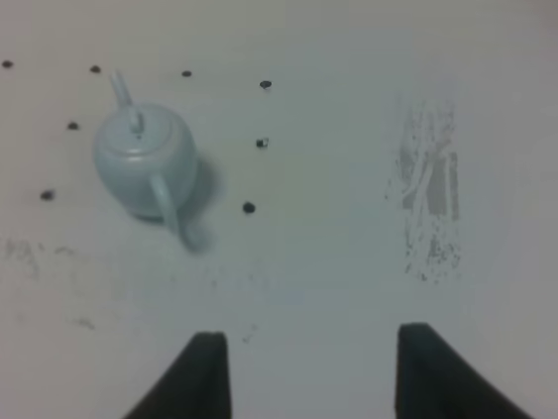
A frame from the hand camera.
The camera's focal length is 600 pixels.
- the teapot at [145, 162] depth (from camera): 40cm
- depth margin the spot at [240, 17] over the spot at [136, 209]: 17cm
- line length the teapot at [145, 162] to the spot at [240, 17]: 27cm
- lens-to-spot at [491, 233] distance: 44cm
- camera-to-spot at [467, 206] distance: 45cm
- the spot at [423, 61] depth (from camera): 55cm
